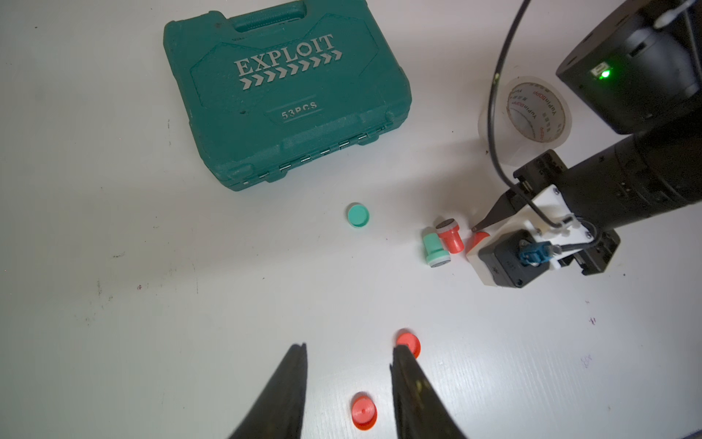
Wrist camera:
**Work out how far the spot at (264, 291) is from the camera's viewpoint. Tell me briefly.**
Roughly 10.6 in from the viewpoint.

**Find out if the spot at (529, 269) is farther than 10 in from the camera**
No.

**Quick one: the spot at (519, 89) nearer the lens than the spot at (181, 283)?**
No.

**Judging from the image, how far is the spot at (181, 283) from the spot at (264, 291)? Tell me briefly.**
Around 3.5 in.

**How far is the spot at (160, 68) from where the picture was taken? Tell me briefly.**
The camera is 12.5 in from the spot at (160, 68).

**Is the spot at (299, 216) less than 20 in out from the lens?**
Yes.

